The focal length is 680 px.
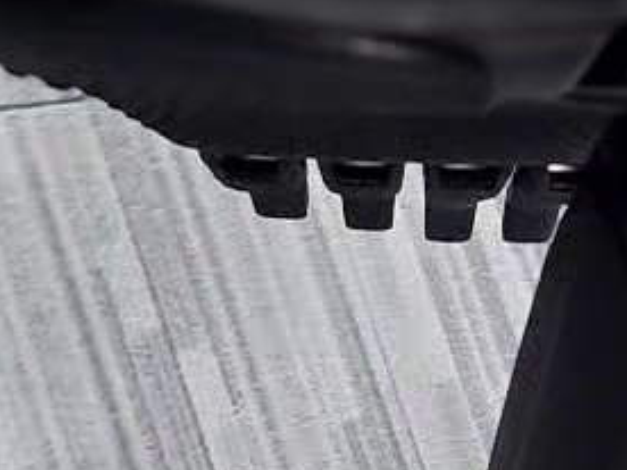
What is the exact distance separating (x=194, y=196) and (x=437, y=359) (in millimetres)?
269

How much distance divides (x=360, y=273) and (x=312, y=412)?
13.9cm

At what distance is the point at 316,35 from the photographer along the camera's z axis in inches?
2.11

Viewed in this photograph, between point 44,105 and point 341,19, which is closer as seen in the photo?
point 341,19

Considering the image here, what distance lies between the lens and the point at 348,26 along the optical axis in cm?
5.2

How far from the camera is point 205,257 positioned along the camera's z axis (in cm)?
61.0

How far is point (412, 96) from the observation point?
0.058 meters

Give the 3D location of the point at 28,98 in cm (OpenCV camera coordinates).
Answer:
(-22.4, -10.6, 60.8)

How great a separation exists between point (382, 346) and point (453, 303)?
0.091 meters

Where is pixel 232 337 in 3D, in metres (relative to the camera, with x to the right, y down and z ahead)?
(-0.068, 0.089, 0.596)

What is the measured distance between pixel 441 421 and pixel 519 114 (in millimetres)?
607

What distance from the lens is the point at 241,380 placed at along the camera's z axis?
58.6cm

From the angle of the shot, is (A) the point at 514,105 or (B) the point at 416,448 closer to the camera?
(A) the point at 514,105

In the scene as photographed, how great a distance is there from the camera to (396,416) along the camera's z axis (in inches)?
24.19

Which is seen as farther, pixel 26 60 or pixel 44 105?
pixel 44 105

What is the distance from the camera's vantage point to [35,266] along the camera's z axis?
57.1 centimetres

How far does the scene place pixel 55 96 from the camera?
61.4 cm

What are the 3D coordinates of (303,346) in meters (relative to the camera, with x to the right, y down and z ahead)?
(-0.009, 0.100, 0.610)

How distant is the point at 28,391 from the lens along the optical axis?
54.2 cm
